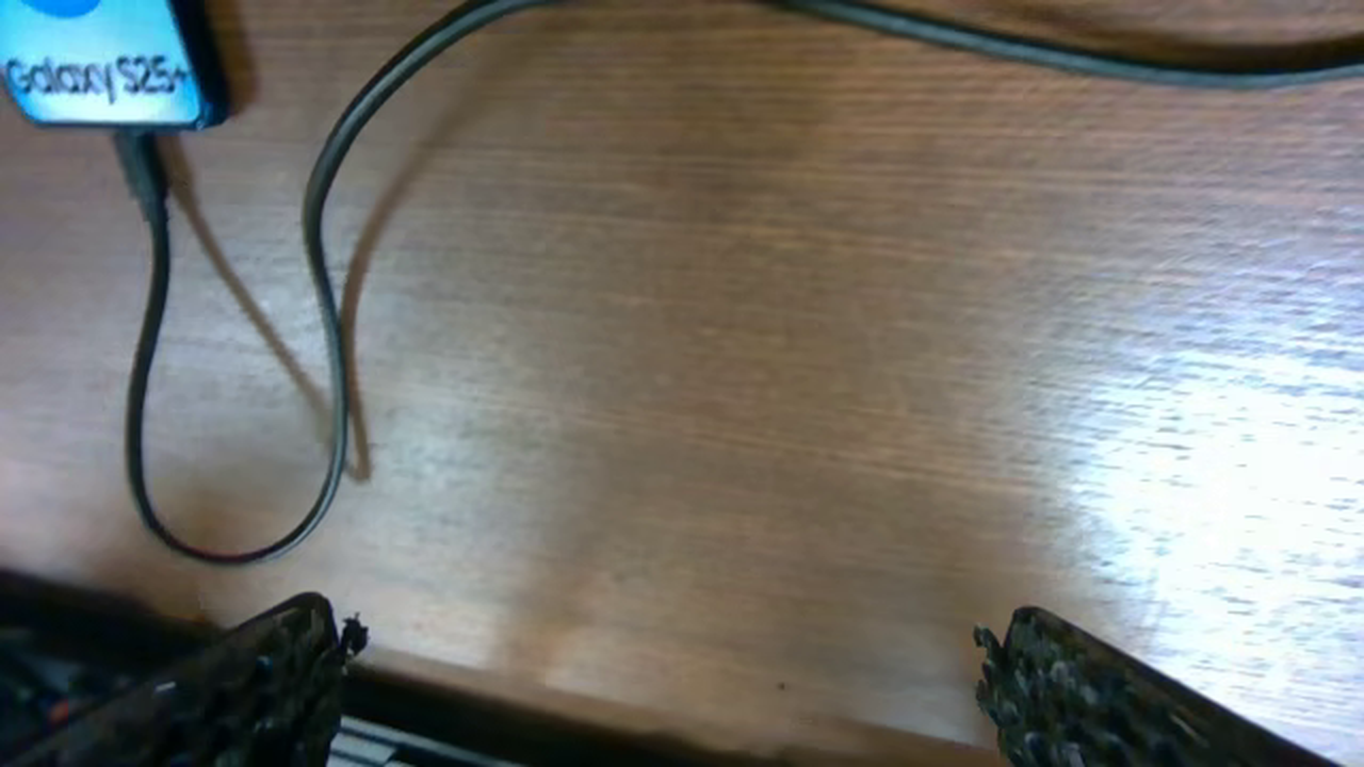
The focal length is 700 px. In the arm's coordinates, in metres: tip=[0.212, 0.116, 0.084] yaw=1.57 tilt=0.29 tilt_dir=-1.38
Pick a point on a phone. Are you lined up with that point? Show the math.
Phone: at (111, 60)
Going straight down, the gripper lands at: (781, 354)
Error right in the image ~ -0.182 m
Error up in the image ~ 0.065 m
Image right, in the arm's axes = (cos(yaw), sin(yaw)) = (cos(1.57), sin(1.57)) = (0.001, 1.000)
Image up, in the arm's axes = (-sin(yaw), cos(yaw)) = (-1.000, 0.001)
Move = error right * image right + error up * image up = -0.182 * (0.001, 1.000) + 0.065 * (-1.000, 0.001) = (-0.065, -0.182) m
Goal = tip + move = (0.212, 0.116) + (-0.065, -0.182) = (0.147, -0.066) m
Length of the move = sqrt((-0.065)**2 + (-0.182)**2) = 0.193 m
Lined up (within 0.02 m)? 0.193 >= 0.02, so no
